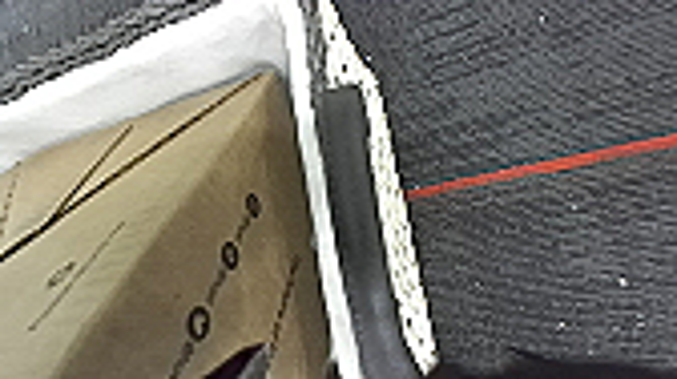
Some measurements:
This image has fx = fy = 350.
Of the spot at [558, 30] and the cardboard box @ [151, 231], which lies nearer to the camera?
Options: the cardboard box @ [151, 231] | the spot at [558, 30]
the cardboard box @ [151, 231]
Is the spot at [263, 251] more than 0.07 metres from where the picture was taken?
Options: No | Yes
Yes
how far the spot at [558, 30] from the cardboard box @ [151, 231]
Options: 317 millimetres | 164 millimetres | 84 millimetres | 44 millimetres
317 millimetres
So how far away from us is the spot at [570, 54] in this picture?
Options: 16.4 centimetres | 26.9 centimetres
26.9 centimetres
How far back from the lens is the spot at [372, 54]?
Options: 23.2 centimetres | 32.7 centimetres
32.7 centimetres
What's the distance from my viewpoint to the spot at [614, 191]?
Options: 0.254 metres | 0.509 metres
0.254 metres
